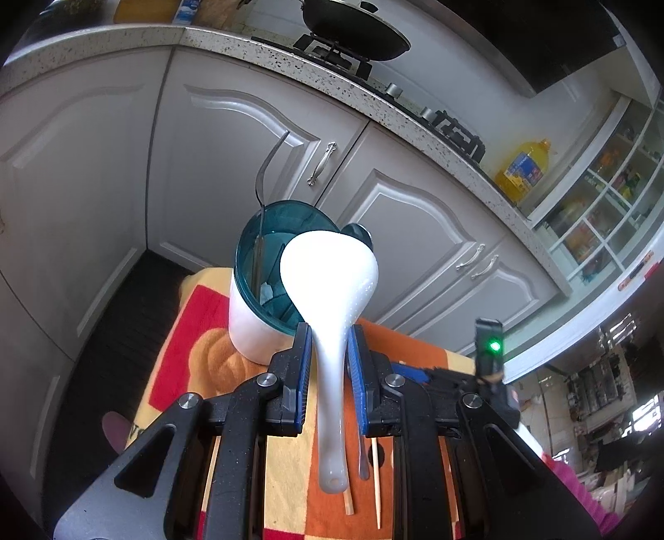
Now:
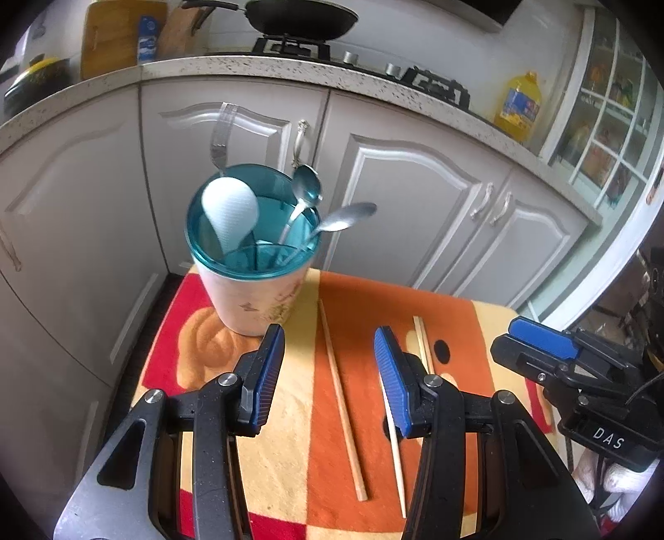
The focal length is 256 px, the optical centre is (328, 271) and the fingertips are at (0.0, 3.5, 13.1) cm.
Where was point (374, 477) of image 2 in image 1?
[359, 495]
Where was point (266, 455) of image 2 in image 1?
[274, 476]
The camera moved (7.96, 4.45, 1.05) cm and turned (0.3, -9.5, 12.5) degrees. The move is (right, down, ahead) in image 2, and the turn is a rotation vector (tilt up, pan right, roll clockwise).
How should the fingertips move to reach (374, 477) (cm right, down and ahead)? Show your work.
In image 1: (359, 495)
Lens distortion: too large to triangulate
Depth ≈ 18.5 cm
Right of the camera ≈ 4.4 cm
Down from the camera ≈ 19.9 cm
Offset = (right, down, depth) − fingertips = (4.4, 19.9, 18.5) − (0.0, 3.5, 13.1) = (4.4, 16.4, 5.4) cm
Is that point where the fingertips would close? no
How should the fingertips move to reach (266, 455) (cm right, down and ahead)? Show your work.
In image 1: (274, 476)
Lens distortion: too large to triangulate
Depth ≈ 18.4 cm
Right of the camera ≈ -5.6 cm
Down from the camera ≈ 16.7 cm
Offset = (right, down, depth) − fingertips = (-5.6, 16.7, 18.4) − (0.0, 3.5, 13.1) = (-5.6, 13.2, 5.3) cm
Is that point where the fingertips would close? no
